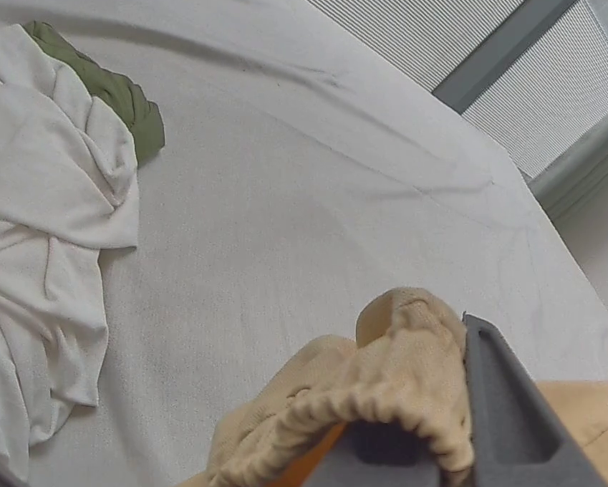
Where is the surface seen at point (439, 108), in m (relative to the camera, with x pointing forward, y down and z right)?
(1.142, -0.451, 0.446)

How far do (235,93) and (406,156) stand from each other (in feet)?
1.220

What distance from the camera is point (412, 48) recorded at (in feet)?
3.919

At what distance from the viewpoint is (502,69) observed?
1147 mm

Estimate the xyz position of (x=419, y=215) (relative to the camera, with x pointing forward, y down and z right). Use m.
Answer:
(0.598, -0.043, 0.187)

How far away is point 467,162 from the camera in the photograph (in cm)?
94.4

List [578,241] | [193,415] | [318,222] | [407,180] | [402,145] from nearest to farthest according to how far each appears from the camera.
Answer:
[193,415] → [318,222] → [407,180] → [402,145] → [578,241]

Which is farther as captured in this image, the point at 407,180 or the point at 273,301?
the point at 407,180

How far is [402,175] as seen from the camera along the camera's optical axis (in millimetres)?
638

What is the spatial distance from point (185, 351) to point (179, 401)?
3.7cm

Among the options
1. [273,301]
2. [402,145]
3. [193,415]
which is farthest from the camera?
[402,145]

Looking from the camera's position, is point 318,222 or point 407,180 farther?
point 407,180

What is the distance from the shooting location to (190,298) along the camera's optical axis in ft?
1.020

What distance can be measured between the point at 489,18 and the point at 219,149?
125.9cm

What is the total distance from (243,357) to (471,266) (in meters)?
0.440

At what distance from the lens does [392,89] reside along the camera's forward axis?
92.2 centimetres

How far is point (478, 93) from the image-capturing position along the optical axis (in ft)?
4.059

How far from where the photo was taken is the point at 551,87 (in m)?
1.217

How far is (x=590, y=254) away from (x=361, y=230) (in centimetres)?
176.9

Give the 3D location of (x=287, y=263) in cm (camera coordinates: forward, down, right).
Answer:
(38.7, 2.0, -1.6)

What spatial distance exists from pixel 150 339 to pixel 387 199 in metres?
0.396

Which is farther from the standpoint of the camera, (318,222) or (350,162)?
(350,162)

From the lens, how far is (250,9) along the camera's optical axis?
642 millimetres
